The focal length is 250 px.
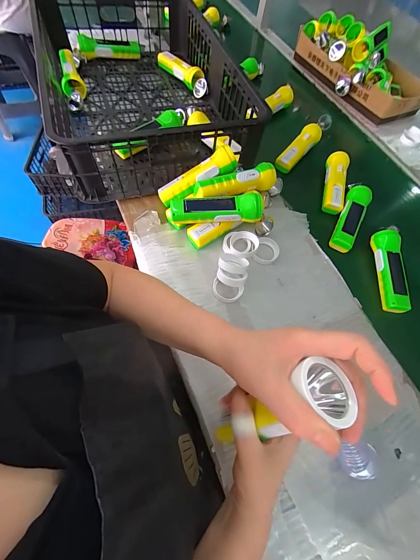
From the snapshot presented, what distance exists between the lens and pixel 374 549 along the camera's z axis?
29.9 centimetres

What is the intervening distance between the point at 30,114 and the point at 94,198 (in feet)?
4.259

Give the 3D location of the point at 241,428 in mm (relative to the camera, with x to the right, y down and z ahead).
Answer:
(29, 135, 225)

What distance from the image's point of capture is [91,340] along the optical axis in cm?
20.3

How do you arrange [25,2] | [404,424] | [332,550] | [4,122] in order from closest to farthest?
[332,550] → [404,424] → [25,2] → [4,122]

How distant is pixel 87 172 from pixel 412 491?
0.679m

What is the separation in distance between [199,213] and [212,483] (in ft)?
1.400

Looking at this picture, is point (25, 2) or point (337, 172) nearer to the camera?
point (337, 172)

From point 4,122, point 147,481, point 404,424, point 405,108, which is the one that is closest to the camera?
point 147,481

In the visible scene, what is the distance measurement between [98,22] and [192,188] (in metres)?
0.525

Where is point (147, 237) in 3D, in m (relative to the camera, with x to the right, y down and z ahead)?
(-0.119, -0.082, 0.477)

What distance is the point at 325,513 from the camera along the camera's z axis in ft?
1.028

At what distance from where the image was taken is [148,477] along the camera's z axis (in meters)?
0.185

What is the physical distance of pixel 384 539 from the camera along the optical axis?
0.302 metres

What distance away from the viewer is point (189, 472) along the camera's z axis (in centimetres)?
26.6

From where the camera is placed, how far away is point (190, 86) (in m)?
0.656

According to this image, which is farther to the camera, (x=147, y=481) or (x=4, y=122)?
(x=4, y=122)

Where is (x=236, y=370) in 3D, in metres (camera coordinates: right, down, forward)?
(0.024, 0.080, 0.219)

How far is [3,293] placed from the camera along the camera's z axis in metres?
0.164

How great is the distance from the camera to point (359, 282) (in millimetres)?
485

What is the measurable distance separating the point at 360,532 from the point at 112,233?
79.6 centimetres

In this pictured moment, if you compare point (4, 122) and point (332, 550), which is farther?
point (4, 122)

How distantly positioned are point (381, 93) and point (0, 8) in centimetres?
125.7
